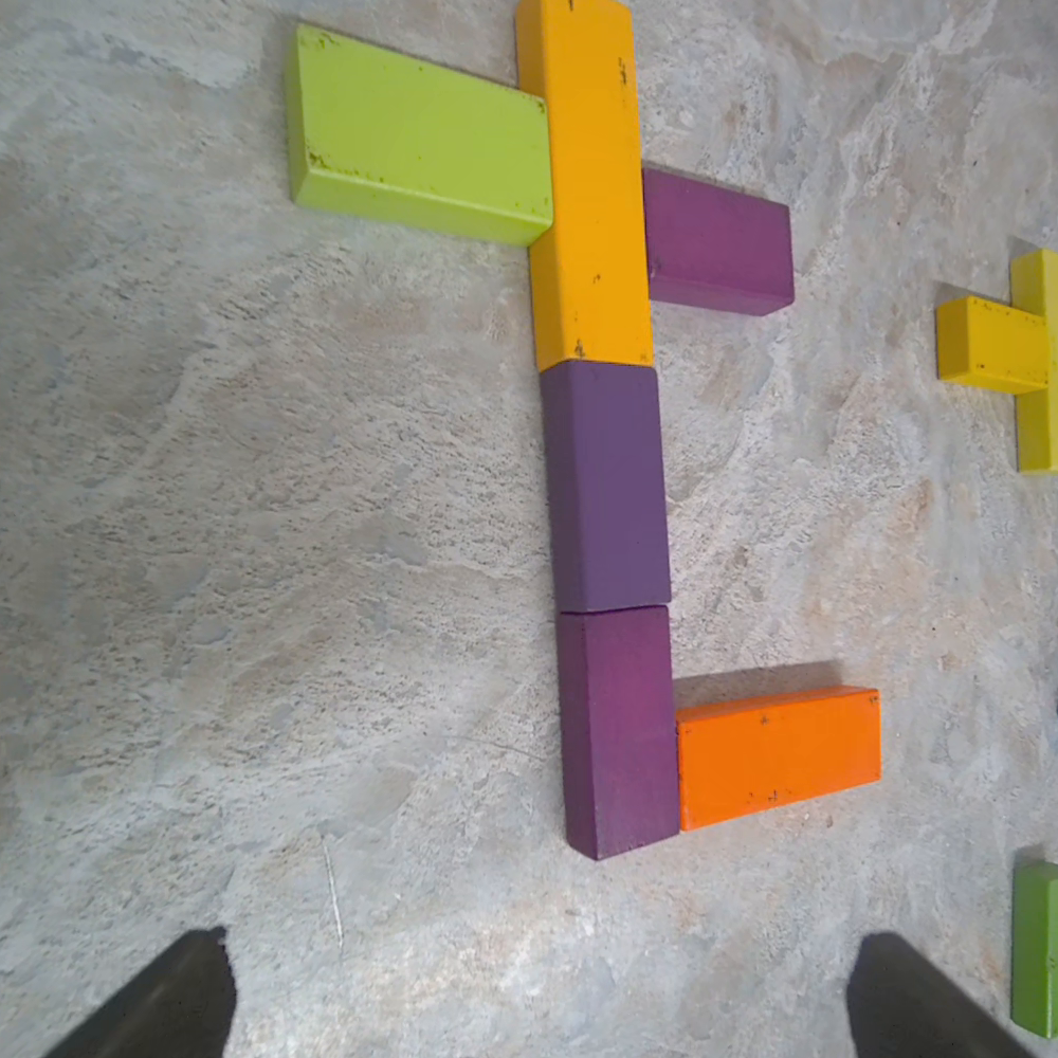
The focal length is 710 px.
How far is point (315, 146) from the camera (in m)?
0.145
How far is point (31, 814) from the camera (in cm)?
12.9
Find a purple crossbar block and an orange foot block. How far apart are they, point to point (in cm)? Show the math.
Purple crossbar block: pixel (606, 476), depth ≈ 17.9 cm
Orange foot block: pixel (776, 749), depth ≈ 20.7 cm
Offset across the image ≈ 8.8 cm
Depth offset = 20.7 − 17.9 = 2.8 cm
Distance = √(offset across the image² + depth offset²) = √(8.8² + 2.8²) = 9.2 cm
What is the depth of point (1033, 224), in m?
0.320
